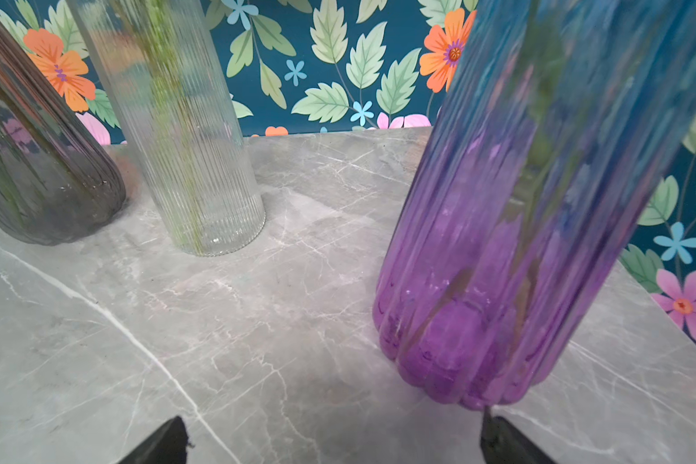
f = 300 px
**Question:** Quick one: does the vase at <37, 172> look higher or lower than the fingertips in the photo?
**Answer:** higher

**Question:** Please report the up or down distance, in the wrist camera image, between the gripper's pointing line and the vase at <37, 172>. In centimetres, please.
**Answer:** 3.9 cm up

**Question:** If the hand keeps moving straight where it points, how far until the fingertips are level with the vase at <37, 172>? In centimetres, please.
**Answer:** 17.7 cm

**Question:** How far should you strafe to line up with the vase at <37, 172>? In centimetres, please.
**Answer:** 22.7 cm left

